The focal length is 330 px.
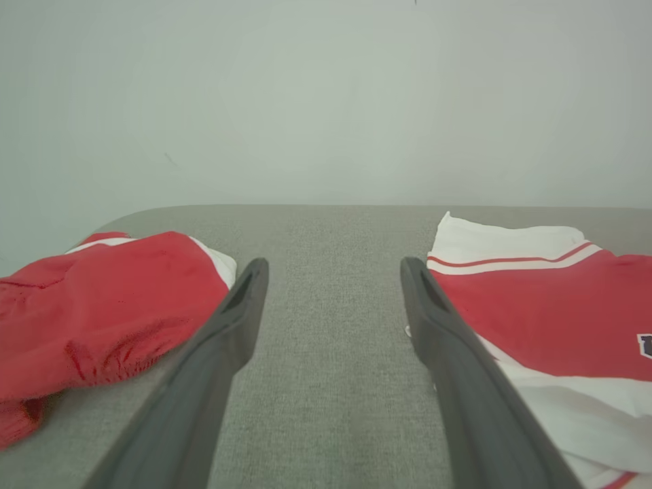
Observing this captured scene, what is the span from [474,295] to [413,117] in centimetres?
38.2

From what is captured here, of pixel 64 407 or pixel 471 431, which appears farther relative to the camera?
pixel 64 407

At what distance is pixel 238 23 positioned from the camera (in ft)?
1.602

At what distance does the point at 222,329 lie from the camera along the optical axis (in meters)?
0.080

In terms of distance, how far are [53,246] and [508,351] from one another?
843 mm

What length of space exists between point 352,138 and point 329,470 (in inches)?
19.65

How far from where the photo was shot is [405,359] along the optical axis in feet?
0.692

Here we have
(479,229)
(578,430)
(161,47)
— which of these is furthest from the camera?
(161,47)

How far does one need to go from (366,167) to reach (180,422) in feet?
1.832

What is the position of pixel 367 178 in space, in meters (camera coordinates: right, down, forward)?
(0.074, -0.117, 0.592)

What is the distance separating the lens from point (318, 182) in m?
0.599

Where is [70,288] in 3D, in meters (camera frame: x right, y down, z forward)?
(-0.175, 0.030, 0.220)

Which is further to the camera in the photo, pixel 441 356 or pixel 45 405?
pixel 45 405

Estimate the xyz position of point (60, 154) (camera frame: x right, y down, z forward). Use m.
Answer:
(-0.480, -0.163, 0.585)

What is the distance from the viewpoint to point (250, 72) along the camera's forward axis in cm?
51.8

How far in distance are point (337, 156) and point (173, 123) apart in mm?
282

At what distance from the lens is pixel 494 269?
27.4 cm

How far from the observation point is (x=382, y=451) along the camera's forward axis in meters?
0.165

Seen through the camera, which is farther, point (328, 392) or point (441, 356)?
point (328, 392)

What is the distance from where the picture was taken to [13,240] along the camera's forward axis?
0.673 m

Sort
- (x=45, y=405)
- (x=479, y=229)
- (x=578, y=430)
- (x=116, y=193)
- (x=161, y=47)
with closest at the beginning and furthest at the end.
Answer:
(x=578, y=430), (x=45, y=405), (x=479, y=229), (x=161, y=47), (x=116, y=193)

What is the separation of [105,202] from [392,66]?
0.573 metres

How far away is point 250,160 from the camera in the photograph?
1.913ft
